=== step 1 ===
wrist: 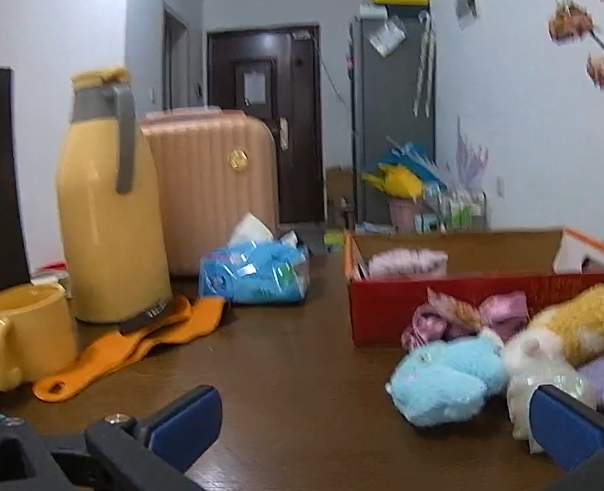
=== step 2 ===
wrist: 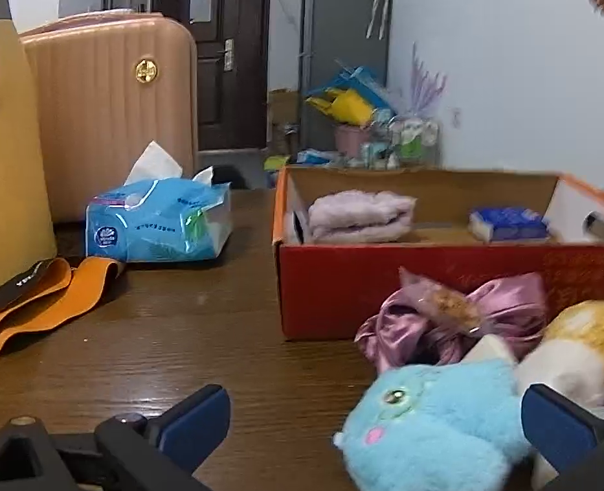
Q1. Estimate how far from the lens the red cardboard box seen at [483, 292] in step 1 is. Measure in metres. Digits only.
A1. 0.439

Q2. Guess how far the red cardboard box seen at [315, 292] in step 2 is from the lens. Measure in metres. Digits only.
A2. 0.306

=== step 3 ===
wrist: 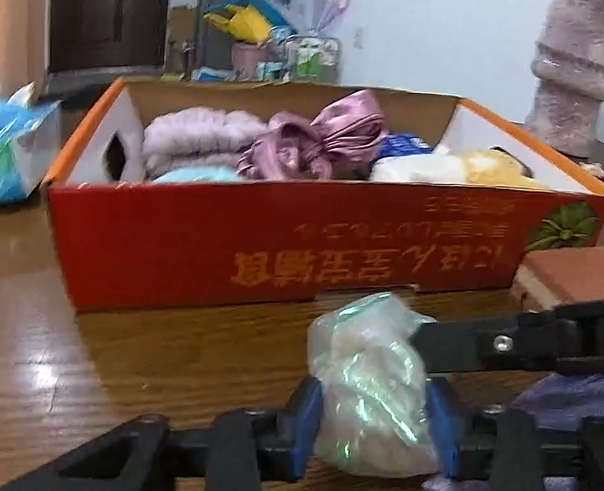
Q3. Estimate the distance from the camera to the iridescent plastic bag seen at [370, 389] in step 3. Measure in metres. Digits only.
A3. 0.140

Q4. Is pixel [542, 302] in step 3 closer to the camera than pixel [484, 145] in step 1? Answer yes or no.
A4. Yes.

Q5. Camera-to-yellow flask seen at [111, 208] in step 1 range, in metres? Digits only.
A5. 0.541

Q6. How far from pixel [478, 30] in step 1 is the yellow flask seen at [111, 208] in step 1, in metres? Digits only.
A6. 2.186

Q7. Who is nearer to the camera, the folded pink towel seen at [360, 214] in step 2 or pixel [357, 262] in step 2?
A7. pixel [357, 262] in step 2

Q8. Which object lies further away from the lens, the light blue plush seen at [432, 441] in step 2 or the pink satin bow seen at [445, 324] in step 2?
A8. pink satin bow

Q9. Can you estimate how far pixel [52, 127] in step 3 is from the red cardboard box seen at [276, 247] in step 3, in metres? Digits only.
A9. 0.258

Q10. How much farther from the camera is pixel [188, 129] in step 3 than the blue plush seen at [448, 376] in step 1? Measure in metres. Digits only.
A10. 0.053

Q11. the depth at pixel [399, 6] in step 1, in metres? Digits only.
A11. 3.060

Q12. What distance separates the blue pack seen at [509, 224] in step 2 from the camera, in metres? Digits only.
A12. 0.466

